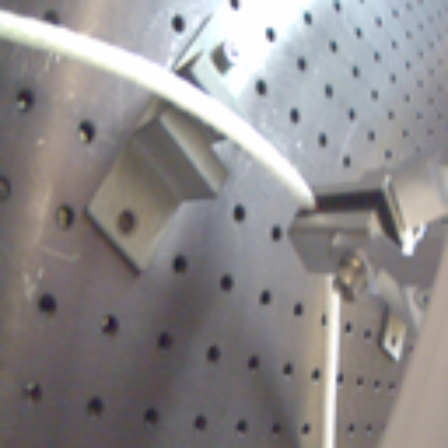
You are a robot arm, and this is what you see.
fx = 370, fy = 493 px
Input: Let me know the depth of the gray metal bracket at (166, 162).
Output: 0.129 m
